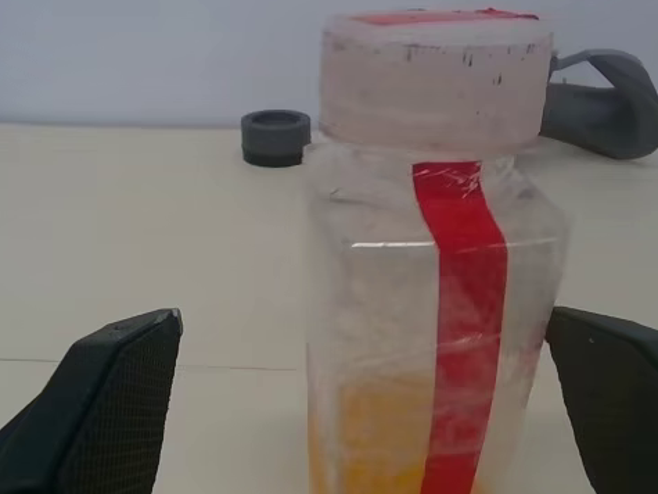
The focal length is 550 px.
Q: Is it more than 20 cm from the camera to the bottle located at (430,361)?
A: no
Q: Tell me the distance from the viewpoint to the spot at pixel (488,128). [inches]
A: approx. 3.5 in
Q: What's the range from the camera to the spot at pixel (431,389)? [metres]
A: approx. 0.098 m
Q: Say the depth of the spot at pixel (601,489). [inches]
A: approx. 3.2 in
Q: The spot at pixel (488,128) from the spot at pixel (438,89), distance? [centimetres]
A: approx. 1.4 cm
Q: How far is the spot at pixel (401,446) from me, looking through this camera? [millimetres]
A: approx. 104 mm
